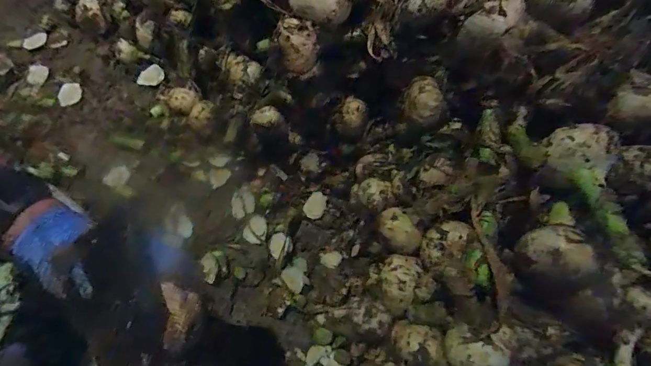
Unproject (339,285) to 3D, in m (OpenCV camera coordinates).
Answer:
(0.017, 0.126, 0.464)

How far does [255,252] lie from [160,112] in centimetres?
26.6

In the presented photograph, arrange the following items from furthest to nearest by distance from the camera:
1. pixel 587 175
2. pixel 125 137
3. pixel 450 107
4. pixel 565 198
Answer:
pixel 125 137 > pixel 450 107 > pixel 565 198 > pixel 587 175

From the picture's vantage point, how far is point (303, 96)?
0.445 meters

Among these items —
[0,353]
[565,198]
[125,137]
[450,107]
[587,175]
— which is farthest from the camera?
[125,137]

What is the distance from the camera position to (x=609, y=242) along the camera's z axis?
0.867 ft

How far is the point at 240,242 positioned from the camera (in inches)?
19.81

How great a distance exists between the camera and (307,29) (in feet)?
1.182

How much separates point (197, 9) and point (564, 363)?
0.588 m

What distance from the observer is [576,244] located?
0.914ft

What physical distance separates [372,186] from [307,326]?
0.629 feet

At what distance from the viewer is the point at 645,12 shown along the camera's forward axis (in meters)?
0.308

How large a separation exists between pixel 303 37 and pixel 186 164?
0.277m

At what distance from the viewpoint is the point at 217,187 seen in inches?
21.10

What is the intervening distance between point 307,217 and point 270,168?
0.089 m

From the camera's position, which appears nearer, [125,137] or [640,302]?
[640,302]

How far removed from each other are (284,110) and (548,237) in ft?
1.015

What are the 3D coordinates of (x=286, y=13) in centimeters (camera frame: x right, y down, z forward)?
(-3.8, -16.7, 37.0)

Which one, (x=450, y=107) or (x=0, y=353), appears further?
(x=0, y=353)

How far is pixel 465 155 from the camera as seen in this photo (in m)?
0.354

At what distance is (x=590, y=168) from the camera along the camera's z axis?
28.5cm

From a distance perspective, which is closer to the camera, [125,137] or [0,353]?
[0,353]

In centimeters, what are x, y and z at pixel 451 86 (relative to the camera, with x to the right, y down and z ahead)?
(11.4, -8.7, 34.1)
